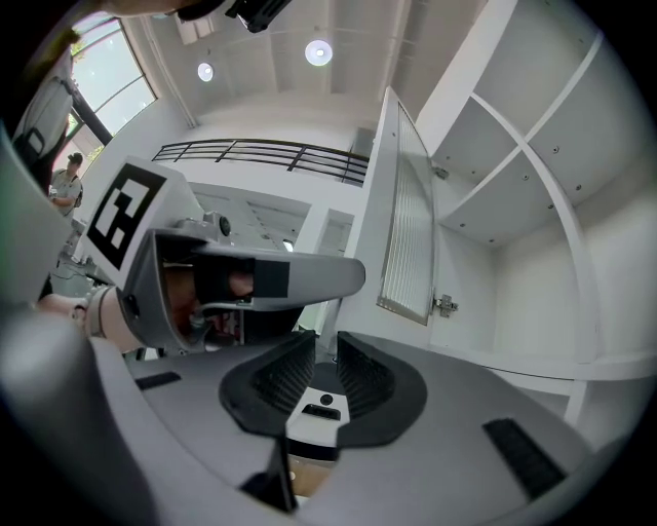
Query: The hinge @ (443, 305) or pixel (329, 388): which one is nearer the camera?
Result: the hinge @ (443, 305)
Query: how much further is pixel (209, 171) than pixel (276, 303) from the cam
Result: about 6.1 ft
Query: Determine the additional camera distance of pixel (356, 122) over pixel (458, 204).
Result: about 7.6 ft
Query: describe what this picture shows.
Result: a fisheye view from a gripper with dark jaws, with a hand in a grey device marked with a black and white square tag, next to an open white cabinet in a bright room with a high ceiling.
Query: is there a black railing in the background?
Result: yes, there's a black railing along the upper level.
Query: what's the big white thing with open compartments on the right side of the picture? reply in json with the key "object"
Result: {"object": "cabinet"}
